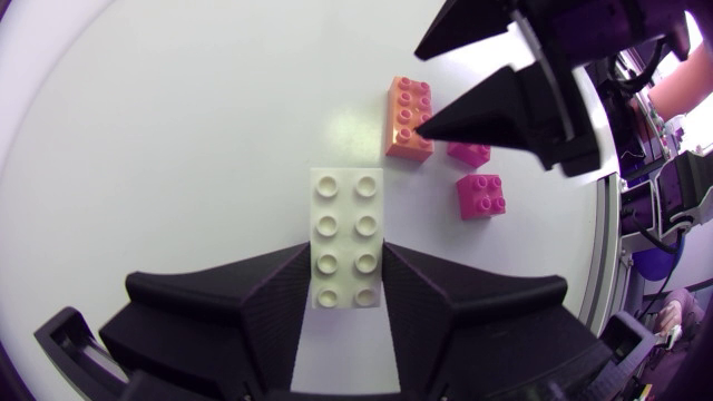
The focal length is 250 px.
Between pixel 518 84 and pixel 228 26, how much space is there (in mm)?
264

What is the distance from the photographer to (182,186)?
0.159m

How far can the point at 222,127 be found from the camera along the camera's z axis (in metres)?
0.176

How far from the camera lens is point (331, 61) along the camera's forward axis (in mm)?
206

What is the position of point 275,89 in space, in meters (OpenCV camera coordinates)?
(-0.056, -0.074, 0.191)

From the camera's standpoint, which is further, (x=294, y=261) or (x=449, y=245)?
(x=449, y=245)

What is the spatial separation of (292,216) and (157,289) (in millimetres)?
126

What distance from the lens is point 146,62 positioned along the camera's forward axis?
0.616 feet

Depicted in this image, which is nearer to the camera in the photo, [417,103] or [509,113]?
[509,113]

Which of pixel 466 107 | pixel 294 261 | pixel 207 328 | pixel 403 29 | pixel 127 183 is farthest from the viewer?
pixel 403 29

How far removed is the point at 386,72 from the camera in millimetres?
210

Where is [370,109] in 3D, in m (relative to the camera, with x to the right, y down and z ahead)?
(0.021, -0.057, 0.195)

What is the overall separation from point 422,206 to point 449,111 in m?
0.078

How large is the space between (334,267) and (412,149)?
10.3cm

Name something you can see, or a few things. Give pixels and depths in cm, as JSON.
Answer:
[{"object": "white brick", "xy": [348, 236], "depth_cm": 10.9}]

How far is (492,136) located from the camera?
0.396ft

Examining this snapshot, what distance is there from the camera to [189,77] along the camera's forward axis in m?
0.186

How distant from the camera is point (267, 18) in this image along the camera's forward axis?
21.8 cm
